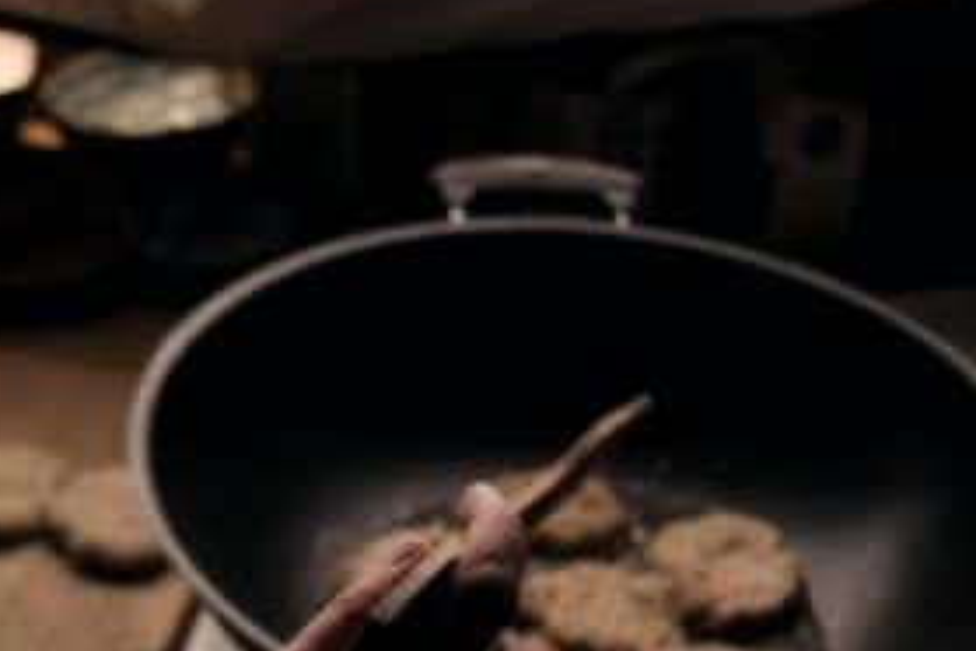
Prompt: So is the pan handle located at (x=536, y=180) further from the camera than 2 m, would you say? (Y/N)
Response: N.

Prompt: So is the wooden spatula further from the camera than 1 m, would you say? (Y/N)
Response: N.

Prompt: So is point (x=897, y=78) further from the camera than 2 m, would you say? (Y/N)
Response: N.

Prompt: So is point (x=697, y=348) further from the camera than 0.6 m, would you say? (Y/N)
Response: Y.

